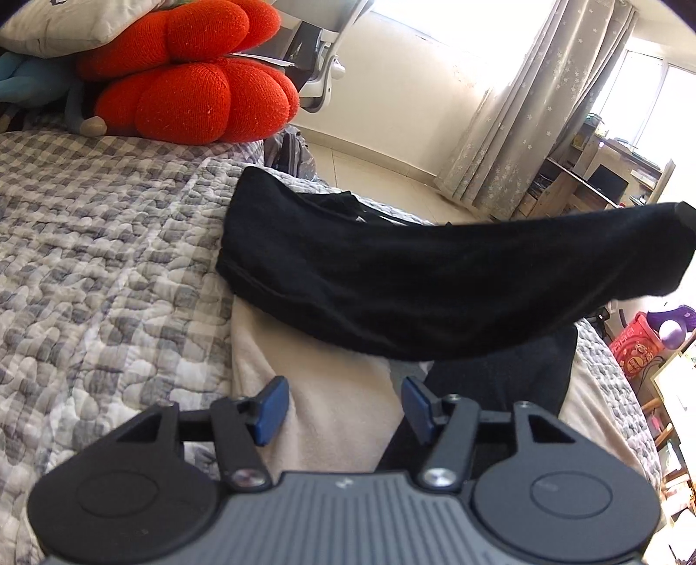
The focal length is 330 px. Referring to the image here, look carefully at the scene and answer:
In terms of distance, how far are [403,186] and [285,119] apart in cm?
171.1

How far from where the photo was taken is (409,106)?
1911 mm

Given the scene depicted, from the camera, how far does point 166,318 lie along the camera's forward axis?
0.168 m

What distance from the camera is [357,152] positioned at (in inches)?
82.74

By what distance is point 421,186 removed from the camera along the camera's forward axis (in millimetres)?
2206

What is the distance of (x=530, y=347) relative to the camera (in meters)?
0.269

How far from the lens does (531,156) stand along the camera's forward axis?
1.898m

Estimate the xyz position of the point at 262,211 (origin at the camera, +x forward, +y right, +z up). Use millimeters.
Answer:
(251, -66, 77)

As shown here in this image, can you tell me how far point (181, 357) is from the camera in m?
0.154

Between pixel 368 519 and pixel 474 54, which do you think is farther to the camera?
pixel 474 54

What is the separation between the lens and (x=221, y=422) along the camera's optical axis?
0.085 m

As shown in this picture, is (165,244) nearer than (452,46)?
Yes

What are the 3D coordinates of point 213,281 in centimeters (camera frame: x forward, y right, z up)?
(20.2, -8.6, 1.6)

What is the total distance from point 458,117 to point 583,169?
1.132 m

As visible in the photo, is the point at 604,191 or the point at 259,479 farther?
the point at 604,191

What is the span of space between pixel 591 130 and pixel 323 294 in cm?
288.1

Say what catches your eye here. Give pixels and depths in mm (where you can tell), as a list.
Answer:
- quilt [109,261]: 191 mm
- red cushion [192,100]: 322 mm
- black sleeve [435,278]

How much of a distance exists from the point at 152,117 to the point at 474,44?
2326 millimetres
